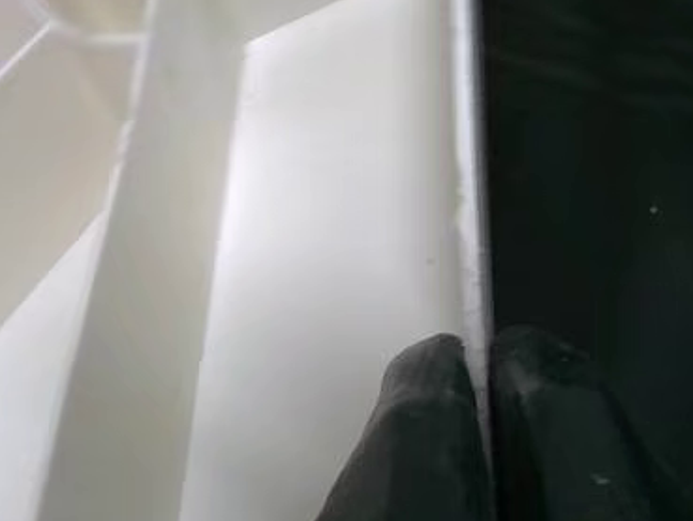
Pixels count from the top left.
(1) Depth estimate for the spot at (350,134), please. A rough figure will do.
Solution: Roughly 17 cm.
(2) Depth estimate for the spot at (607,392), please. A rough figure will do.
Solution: Roughly 7 cm.
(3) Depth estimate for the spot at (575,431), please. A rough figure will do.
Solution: Roughly 6 cm.
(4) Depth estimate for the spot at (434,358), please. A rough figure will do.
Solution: Roughly 8 cm.
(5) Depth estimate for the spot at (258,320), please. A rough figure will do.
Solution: Roughly 15 cm.
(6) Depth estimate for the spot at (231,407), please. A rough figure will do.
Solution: Roughly 14 cm.
